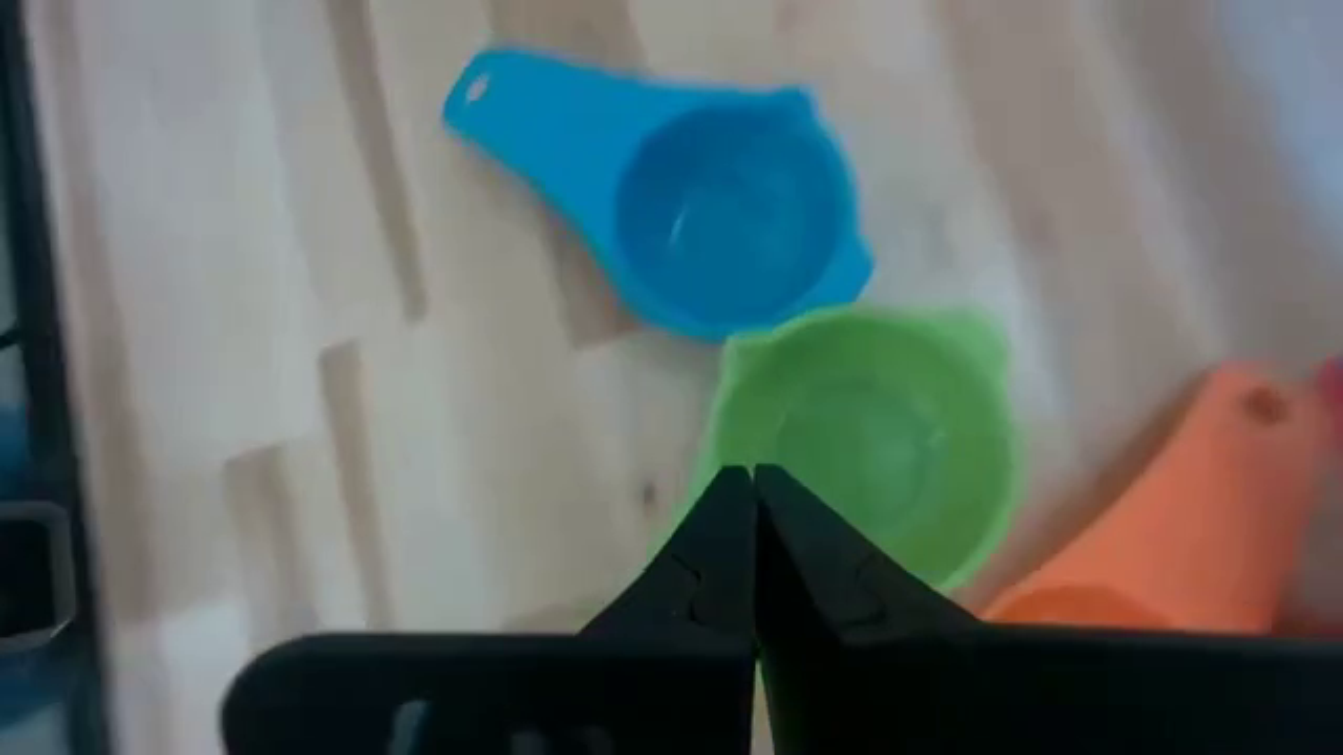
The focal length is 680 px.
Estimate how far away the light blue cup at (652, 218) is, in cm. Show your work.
True span ~ 6.4 cm
Edge pixels: (639, 312), (671, 84)
Span in the image = sqrt((671 - 639)**2 + (312 - 84)**2) = 230 px
Distance = focal length * true span / span in the image = 680 * 6.4 / 230 = 18.9 cm
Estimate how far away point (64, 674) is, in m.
0.23
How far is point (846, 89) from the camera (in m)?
0.21
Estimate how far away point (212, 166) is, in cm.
25.2
